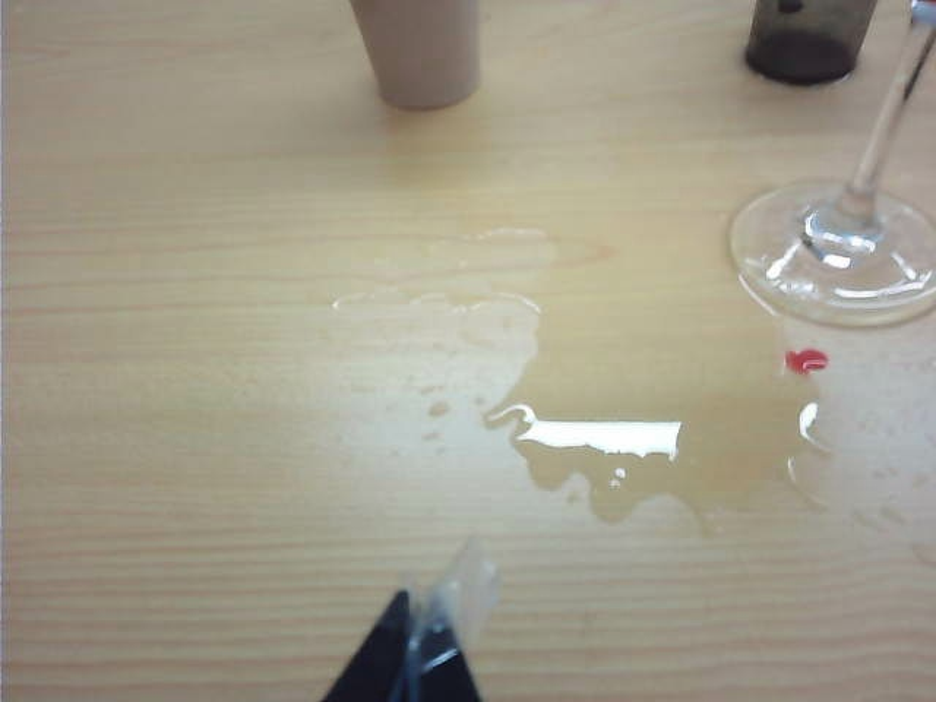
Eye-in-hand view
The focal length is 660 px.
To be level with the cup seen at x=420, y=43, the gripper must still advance 26.8 centimetres.
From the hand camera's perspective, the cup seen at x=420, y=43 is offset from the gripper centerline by 5.6 centimetres up.
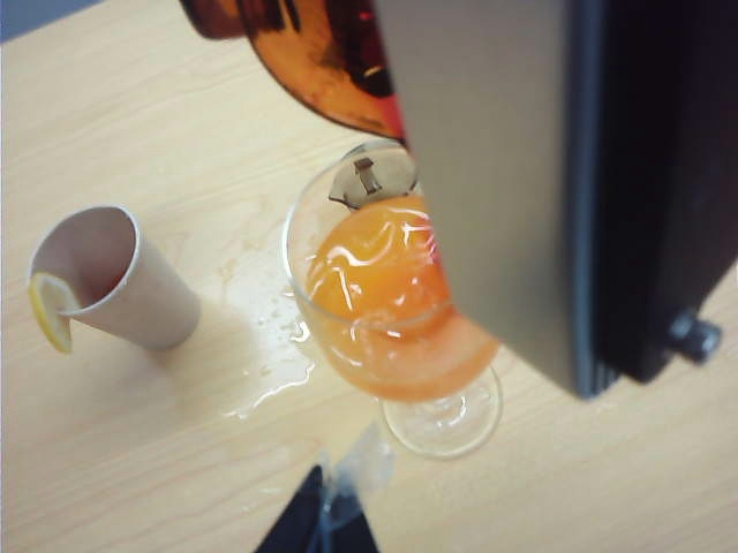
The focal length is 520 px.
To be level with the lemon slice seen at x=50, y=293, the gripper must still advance 19.0 centimetres.
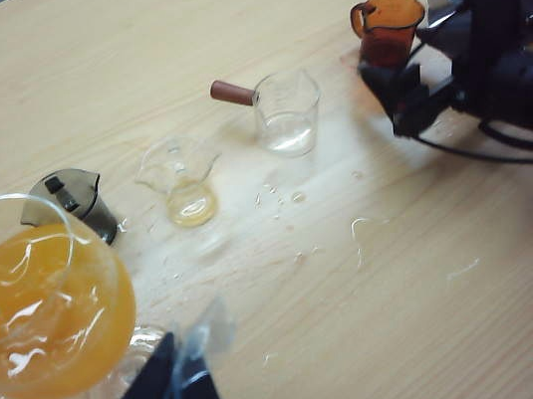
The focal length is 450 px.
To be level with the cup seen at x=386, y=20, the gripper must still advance 40.7 centimetres.
